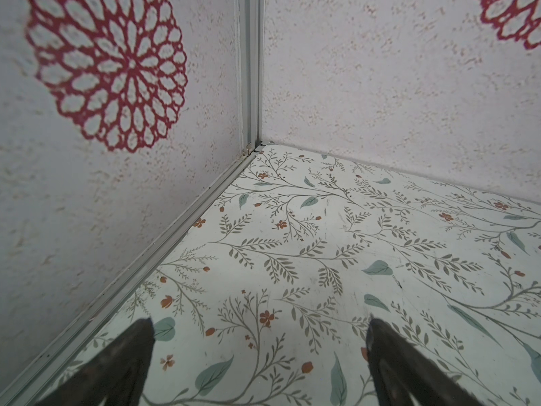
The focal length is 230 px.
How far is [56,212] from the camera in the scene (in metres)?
0.200

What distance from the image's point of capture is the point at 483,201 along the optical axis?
0.341 m

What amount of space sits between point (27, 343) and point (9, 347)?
13mm

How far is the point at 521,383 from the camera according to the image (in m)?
0.182

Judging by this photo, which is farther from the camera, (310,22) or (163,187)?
(310,22)

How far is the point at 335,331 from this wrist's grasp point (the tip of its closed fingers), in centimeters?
13.6

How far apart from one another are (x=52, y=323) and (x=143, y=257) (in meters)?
0.105

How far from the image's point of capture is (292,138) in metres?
0.484

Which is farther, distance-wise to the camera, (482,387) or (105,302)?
(105,302)

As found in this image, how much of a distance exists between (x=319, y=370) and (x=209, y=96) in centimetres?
36.0

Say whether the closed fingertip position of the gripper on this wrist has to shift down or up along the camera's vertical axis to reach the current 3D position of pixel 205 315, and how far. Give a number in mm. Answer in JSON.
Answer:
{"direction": "down", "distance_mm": 47}

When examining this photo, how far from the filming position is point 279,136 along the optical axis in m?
0.495

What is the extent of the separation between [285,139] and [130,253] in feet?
1.158

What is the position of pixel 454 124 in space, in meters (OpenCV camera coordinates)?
(0.286, -0.115, 0.369)

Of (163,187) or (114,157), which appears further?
(163,187)

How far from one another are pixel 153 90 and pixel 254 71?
216 millimetres

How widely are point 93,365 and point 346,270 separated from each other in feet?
0.738

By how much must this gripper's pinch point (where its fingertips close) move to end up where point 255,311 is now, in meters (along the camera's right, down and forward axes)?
(-0.009, 0.044, 0.117)

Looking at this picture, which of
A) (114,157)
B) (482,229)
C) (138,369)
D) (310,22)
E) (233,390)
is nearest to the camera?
(138,369)

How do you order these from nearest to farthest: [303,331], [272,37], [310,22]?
1. [303,331]
2. [310,22]
3. [272,37]

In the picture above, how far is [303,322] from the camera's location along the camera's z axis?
206 mm

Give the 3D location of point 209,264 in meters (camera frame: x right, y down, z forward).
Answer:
(-0.068, 0.063, 0.245)

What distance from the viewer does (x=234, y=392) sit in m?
0.167

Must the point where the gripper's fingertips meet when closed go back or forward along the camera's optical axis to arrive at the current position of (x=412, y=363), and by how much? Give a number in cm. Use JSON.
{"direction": "back", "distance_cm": 2.5}

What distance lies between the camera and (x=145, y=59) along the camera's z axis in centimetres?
24.2

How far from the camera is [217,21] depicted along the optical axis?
32.7 centimetres

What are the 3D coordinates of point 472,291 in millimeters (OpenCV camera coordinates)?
(200, 82, 236)
